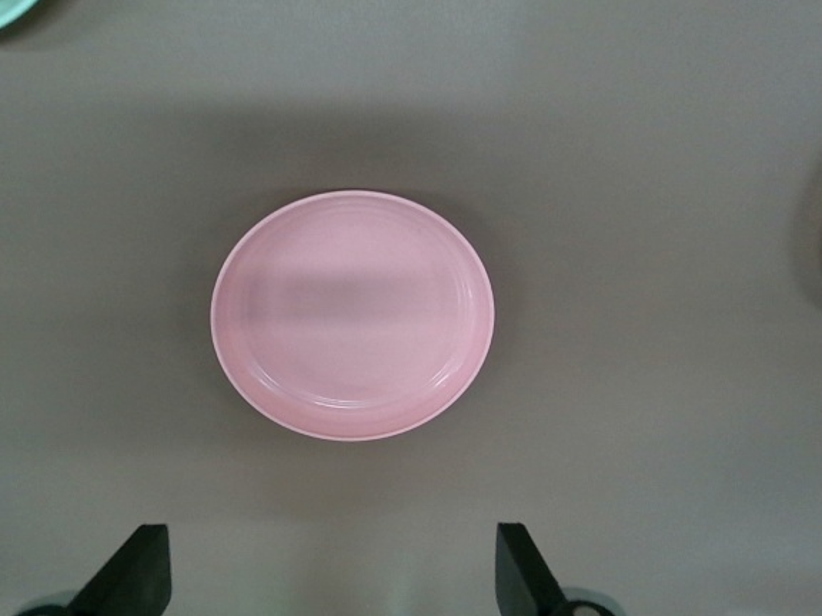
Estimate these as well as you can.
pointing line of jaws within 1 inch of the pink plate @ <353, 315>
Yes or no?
no
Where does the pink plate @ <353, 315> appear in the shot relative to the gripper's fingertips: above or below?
above
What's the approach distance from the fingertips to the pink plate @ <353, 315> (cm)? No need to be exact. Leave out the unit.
25
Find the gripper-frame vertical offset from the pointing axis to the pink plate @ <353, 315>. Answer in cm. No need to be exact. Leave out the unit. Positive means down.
-5
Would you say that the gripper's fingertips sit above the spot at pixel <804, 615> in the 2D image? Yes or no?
yes
